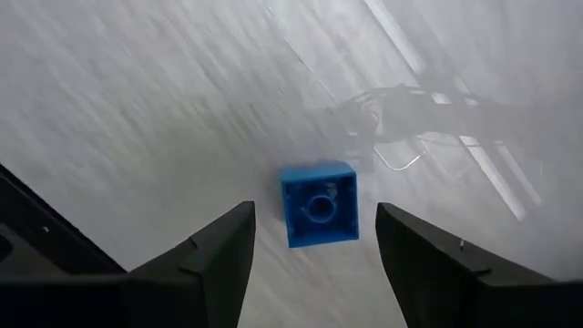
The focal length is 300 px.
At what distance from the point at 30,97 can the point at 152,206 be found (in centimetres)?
7.1

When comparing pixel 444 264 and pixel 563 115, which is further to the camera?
pixel 563 115

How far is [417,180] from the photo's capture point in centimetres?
15.3

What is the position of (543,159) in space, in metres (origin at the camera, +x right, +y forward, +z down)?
(0.135, 0.155, -0.002)

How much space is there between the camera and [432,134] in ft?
0.481

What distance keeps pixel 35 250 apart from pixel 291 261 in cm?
12.8

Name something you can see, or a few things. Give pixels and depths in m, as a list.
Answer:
- blue block (317, 204): 0.134 m

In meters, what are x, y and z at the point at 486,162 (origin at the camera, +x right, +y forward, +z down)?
(0.103, 0.153, -0.001)

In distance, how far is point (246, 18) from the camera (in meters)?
0.127

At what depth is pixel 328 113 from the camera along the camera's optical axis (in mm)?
141

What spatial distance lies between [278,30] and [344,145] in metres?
0.061

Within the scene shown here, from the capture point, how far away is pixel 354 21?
13.1cm

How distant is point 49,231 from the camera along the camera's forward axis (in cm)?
14.3

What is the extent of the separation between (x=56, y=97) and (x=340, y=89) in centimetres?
12.9

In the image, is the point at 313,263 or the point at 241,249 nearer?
the point at 241,249

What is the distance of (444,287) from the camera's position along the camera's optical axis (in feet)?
0.229

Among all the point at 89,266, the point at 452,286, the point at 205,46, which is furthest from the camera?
the point at 89,266

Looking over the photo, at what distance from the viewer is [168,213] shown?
14.7 centimetres
